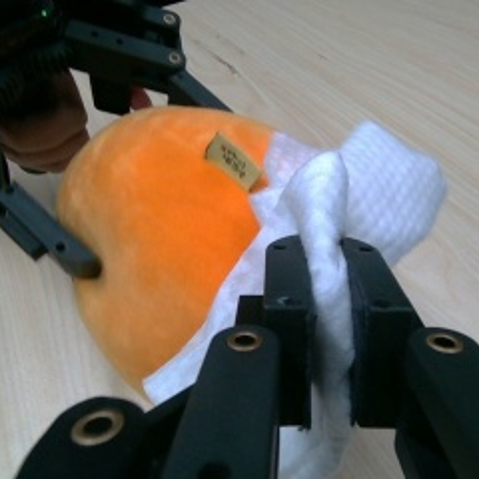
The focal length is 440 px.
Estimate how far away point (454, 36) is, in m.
0.430
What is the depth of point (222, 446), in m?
0.047
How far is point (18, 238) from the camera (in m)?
0.149
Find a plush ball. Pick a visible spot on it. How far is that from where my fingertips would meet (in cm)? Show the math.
Where the fingertips would meet: pixel (309, 264), depth ≈ 11.2 cm
Plush ball: pixel (152, 206), depth ≈ 13.9 cm
Forward = object depth - fingertip depth = 13.9 - 11.2 = 2.7 cm
Right of the fingertips ≈ -4.8 cm
Down from the fingertips ≈ -1.7 cm
Distance = sqrt(forward^2 + right^2 + down^2) = sqrt(2.7^2 + (-4.8)^2 + (-1.7)^2) = 5.8 cm
